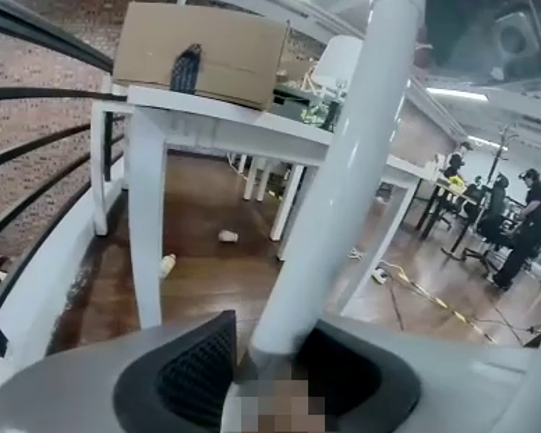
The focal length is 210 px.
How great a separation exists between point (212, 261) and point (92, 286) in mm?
608

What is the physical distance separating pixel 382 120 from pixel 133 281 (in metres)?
1.05

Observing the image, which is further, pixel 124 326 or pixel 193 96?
pixel 124 326

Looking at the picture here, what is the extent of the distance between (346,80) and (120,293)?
1.19 m

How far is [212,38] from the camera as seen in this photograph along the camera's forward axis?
0.770ft

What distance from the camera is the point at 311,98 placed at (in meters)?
0.53

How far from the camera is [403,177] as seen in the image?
58.8 cm

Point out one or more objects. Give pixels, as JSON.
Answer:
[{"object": "white handle", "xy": [349, 183]}]

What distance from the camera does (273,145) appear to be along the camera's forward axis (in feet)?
1.21

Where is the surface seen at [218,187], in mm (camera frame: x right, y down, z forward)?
(-556, -314, 2188)

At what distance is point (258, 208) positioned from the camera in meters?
1.96

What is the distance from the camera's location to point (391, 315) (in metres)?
1.09

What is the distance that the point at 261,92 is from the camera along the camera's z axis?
0.885 ft

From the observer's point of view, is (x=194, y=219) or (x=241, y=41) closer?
(x=241, y=41)

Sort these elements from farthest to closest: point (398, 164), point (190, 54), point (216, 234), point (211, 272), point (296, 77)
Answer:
point (216, 234), point (211, 272), point (296, 77), point (398, 164), point (190, 54)

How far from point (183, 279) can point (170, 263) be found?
0.10 m

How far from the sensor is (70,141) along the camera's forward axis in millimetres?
2195

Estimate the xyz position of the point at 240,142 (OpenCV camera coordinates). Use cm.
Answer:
(-5.0, -12.7, 34.5)
